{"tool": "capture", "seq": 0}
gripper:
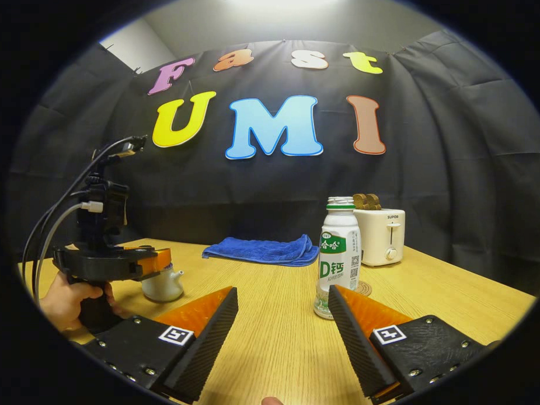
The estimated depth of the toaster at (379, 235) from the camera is 39.9 centimetres.
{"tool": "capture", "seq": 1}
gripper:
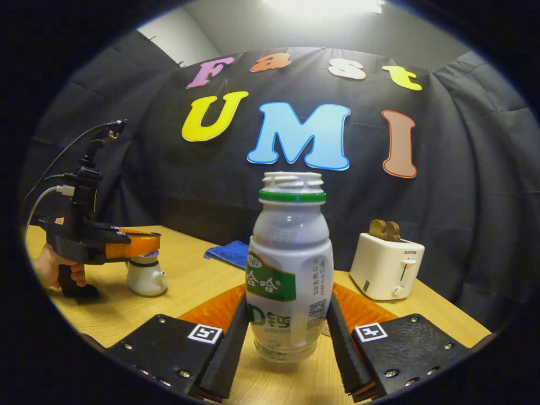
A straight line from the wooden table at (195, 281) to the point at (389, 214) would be 61.5 centimetres long.
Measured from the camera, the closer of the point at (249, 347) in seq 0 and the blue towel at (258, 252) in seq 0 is the point at (249, 347) in seq 0.
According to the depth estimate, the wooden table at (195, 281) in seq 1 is 36.1 centimetres from the camera.
